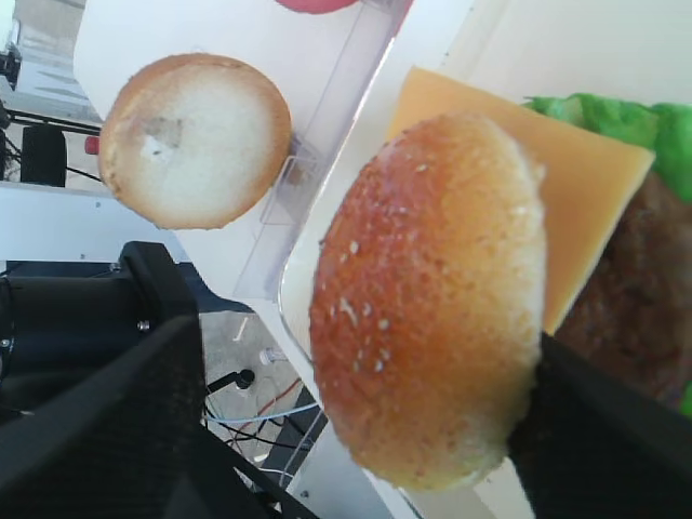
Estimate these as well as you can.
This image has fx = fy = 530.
Operator: Does the outer bun at (196, 135) measure less than 2 inches from side to side? Write 1 for yes and 0 for no.
Robot: 0
Operator: camera to the outer bun at (196, 135) distance pls
Robot: Around 10.2 inches.
